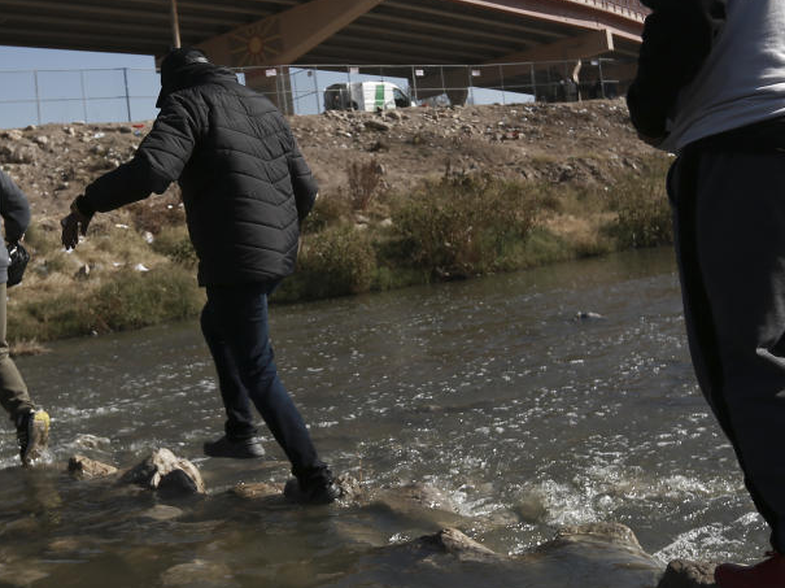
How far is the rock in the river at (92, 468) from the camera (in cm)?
503.1
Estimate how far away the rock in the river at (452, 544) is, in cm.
312.5
